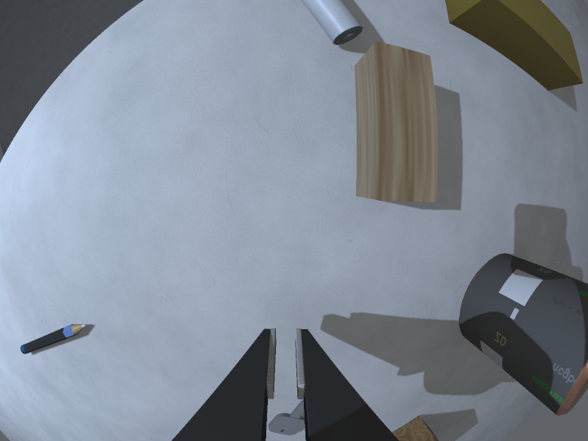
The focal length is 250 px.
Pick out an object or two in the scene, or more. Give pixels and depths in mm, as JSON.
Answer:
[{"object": "pencil", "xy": [52, 338], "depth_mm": 111}, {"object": "can", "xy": [528, 327], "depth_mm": 86}, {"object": "block", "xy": [396, 125], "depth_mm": 94}, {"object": "key", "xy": [288, 421], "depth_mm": 145}]

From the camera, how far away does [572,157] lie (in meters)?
0.15

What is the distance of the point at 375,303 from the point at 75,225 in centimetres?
18.5

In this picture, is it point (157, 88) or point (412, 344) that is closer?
point (157, 88)

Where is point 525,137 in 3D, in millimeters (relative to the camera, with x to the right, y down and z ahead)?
(187, -67, 136)

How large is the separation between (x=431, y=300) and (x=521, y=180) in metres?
0.12

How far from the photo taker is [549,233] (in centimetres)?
15.6

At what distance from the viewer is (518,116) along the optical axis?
5.22 inches

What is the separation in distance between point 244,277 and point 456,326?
0.521 ft

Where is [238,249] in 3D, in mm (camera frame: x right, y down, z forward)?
(-28, 15, 124)

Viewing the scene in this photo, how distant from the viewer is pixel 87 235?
0.11 metres

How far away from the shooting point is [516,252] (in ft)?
0.49

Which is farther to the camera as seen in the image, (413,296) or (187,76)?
(413,296)

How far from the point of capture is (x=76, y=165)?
0.347 ft

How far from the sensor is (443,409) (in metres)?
0.17

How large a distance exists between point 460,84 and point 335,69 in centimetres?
8.8

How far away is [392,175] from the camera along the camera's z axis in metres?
0.10

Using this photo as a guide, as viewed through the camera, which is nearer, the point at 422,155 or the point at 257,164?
the point at 422,155
